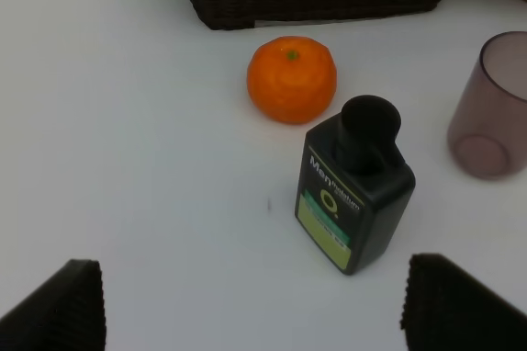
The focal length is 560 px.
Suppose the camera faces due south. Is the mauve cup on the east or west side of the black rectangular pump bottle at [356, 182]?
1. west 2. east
1
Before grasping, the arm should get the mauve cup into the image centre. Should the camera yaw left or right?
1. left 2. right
2
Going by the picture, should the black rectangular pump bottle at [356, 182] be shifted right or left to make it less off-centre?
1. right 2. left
2
